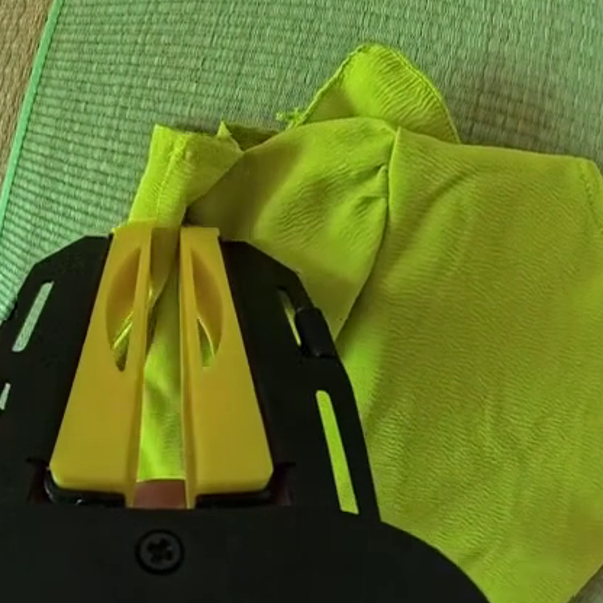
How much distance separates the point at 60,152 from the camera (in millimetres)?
230

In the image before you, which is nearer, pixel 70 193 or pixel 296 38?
pixel 296 38

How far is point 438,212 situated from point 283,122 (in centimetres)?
9.1

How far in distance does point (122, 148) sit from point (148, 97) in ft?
0.119

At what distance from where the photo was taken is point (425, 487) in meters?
0.189

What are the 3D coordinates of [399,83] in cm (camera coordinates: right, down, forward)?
(4.9, -9.2, 16.6)

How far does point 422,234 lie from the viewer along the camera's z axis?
0.168m

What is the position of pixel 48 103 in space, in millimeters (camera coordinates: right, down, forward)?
(-175, -143, 227)

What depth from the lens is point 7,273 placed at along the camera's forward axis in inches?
9.96

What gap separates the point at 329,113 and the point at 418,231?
0.218 ft

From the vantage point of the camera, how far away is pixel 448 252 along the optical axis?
168 millimetres

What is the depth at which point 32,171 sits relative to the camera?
237mm

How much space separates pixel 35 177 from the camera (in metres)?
0.237

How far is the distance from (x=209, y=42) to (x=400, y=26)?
107mm

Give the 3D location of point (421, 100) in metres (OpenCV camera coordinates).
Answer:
(0.057, -0.083, 0.166)

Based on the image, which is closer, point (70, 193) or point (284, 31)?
point (284, 31)

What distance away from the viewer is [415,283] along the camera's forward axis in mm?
171

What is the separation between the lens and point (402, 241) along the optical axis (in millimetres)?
168

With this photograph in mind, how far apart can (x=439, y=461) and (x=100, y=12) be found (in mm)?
337

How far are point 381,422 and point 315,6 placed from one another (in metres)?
0.205

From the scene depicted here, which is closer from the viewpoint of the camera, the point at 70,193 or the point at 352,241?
the point at 352,241
